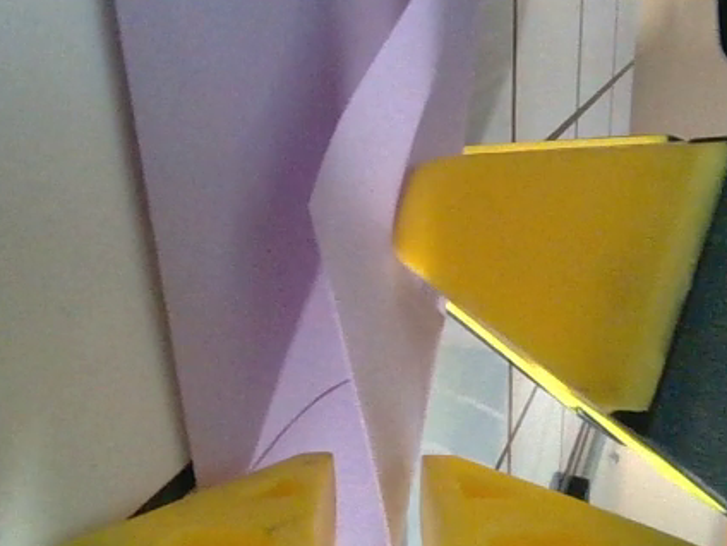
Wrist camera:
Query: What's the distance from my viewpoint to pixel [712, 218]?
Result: 3.0 inches.
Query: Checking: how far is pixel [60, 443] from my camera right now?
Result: 2.8 inches.
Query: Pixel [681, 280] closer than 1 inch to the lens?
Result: No.
